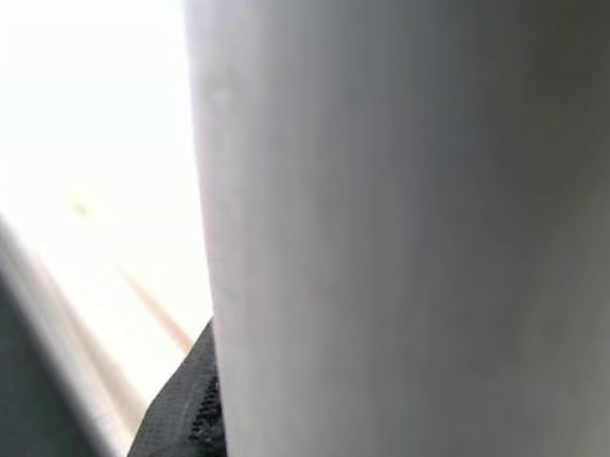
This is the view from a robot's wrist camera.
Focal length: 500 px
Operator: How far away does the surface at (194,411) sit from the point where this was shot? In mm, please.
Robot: 66 mm.
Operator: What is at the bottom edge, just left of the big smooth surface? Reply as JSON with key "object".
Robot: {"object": "dark, rough-textured item"}
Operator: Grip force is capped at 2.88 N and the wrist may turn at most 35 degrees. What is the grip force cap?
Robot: 2.88 N
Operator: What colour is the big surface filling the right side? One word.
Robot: Grey
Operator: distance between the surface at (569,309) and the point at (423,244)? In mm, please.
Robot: 16 mm.
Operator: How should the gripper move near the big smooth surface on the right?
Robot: Slowly, without bumping it
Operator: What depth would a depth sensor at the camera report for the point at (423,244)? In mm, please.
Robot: 47 mm.
